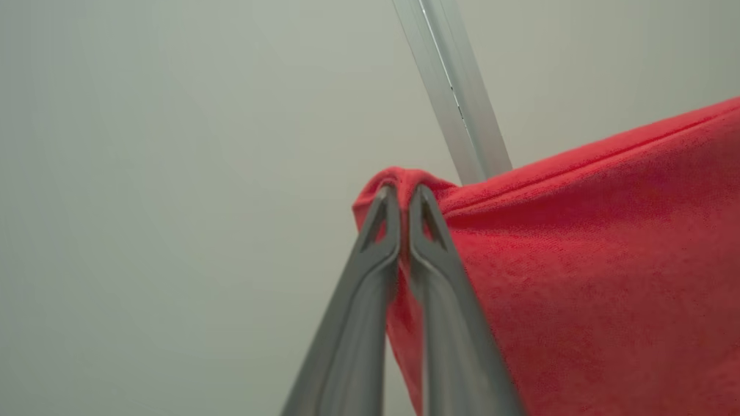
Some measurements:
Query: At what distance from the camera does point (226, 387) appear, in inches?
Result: About 14.2 in
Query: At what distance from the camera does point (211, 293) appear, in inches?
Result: About 13.3 in
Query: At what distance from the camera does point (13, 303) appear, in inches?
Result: About 11.6 in
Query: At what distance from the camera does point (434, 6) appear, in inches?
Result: About 12.9 in
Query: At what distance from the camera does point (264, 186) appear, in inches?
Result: About 13.0 in
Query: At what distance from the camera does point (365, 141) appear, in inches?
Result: About 13.6 in
